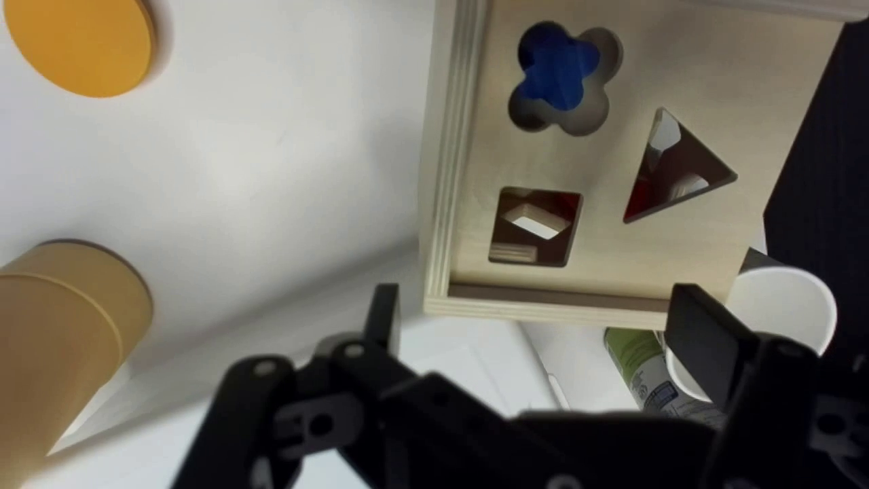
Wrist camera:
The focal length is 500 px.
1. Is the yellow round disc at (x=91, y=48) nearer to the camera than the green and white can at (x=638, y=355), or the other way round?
Looking at the green and white can at (x=638, y=355) and the yellow round disc at (x=91, y=48), the camera sits closer to the yellow round disc.
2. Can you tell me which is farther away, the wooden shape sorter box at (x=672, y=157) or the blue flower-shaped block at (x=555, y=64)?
Between the wooden shape sorter box at (x=672, y=157) and the blue flower-shaped block at (x=555, y=64), the greater distance from the camera belongs to the wooden shape sorter box.
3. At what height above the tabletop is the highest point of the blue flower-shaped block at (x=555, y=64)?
Measured up from the tabletop, the highest point of the blue flower-shaped block at (x=555, y=64) is at 13 centimetres.
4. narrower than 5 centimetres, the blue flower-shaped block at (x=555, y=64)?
Yep
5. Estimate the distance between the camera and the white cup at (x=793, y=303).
From where the picture was taken, the white cup at (x=793, y=303) is about 27 centimetres away.
